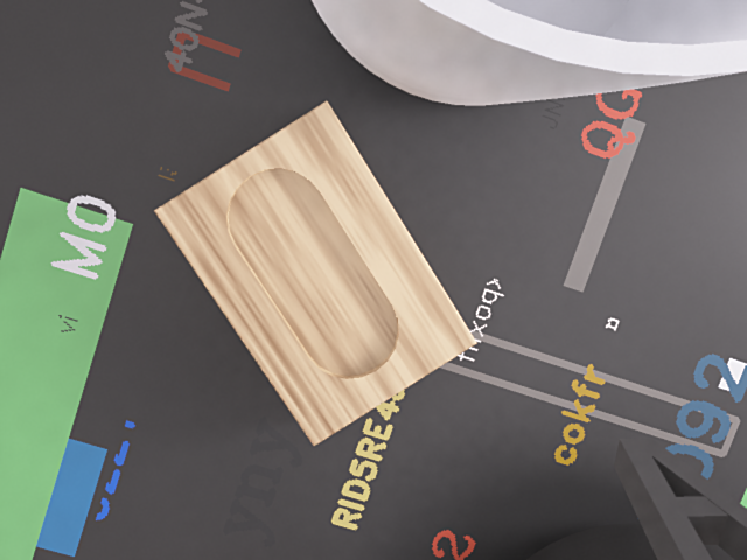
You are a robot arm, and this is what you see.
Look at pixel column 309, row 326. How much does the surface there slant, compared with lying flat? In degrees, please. 0
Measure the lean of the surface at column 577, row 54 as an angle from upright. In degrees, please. 90
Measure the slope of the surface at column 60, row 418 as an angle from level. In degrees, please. 0
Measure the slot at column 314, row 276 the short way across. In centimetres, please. 3
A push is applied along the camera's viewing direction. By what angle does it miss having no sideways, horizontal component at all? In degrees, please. 8
